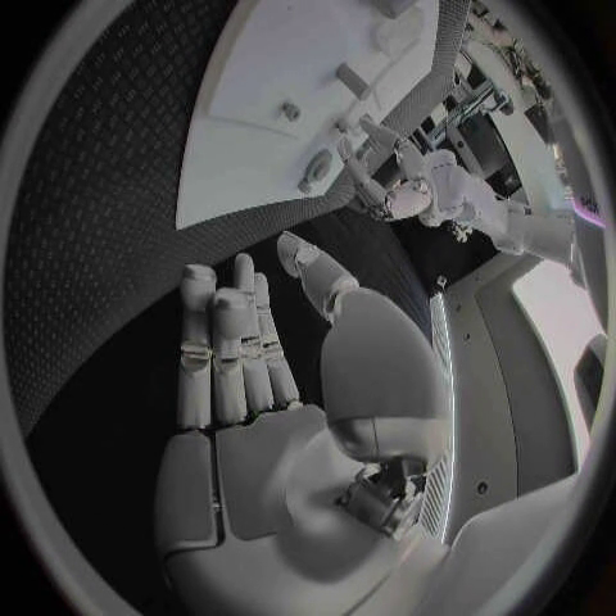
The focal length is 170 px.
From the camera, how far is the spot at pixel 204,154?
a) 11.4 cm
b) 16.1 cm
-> a
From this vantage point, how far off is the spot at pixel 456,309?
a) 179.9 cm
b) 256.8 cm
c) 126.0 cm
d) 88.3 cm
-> a
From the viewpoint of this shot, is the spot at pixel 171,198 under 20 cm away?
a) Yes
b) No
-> a
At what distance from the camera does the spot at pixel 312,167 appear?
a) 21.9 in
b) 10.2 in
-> b
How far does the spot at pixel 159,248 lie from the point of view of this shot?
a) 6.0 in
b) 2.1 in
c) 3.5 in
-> a
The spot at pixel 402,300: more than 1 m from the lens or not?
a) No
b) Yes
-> b
